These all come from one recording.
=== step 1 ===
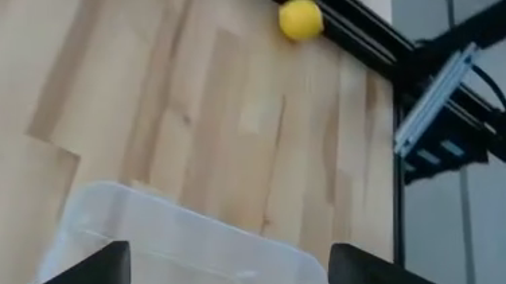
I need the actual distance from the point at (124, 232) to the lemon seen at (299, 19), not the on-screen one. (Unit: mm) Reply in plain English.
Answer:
316 mm or so.
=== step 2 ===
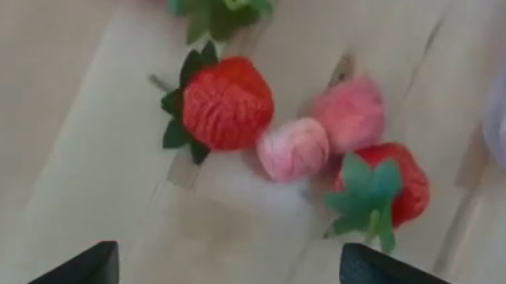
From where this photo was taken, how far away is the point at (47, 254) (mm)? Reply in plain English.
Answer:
Maybe 153 mm.
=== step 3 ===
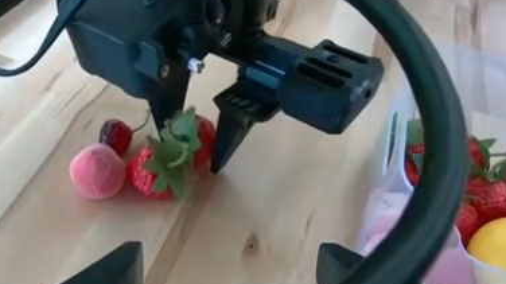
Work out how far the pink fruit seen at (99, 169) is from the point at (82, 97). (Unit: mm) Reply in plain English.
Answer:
94 mm
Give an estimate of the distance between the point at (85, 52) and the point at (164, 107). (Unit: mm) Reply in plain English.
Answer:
My estimate is 75 mm.
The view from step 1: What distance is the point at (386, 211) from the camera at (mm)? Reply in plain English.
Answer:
Around 527 mm.
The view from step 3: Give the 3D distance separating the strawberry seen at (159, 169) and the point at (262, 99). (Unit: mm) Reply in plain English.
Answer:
They're about 77 mm apart.
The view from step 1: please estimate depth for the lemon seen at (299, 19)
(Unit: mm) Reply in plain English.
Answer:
I'd estimate 509 mm.
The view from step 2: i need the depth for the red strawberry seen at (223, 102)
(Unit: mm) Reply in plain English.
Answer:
Around 145 mm.
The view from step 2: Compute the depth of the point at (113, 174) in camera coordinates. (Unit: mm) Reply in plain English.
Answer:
About 161 mm from the camera.
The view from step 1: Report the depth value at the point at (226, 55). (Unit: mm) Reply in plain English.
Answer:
That's 453 mm.
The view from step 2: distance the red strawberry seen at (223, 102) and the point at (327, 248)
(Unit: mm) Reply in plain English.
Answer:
Close to 75 mm.
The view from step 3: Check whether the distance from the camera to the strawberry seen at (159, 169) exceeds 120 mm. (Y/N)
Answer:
Y
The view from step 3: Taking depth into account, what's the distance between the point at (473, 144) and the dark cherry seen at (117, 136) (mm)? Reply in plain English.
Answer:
Somewhere around 224 mm.
